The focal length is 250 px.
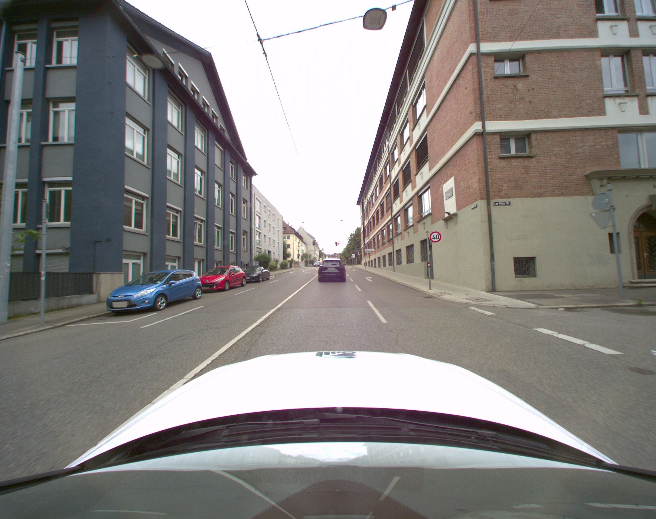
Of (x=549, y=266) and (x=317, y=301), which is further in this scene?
(x=549, y=266)

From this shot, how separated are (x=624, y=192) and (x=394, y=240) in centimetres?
1731

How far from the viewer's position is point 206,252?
65.1ft

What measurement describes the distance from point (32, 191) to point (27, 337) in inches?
515

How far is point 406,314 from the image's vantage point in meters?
6.81

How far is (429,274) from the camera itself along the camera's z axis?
17982mm

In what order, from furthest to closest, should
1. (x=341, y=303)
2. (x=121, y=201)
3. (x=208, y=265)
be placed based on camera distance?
(x=208, y=265)
(x=121, y=201)
(x=341, y=303)

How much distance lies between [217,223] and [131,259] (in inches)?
380

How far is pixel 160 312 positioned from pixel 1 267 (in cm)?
452

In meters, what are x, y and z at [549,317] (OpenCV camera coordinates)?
(5.42, 1.47, 6.13)

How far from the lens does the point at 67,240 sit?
1102 cm

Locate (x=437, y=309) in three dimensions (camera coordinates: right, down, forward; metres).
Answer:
(3.25, 1.55, 7.57)

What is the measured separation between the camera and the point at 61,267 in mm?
11115

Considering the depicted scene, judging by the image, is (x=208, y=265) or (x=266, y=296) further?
(x=208, y=265)

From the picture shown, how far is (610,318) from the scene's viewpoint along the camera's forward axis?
5.85 m

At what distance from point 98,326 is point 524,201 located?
1616 cm

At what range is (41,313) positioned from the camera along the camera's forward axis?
28.4 ft

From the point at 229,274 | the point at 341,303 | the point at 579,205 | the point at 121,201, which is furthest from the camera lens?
the point at 229,274

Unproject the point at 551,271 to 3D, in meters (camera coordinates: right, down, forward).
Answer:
(9.51, 0.59, 10.65)

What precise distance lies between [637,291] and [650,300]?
2.13 meters

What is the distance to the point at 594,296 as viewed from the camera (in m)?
8.70

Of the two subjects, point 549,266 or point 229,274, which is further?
point 229,274

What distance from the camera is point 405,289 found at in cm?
1326
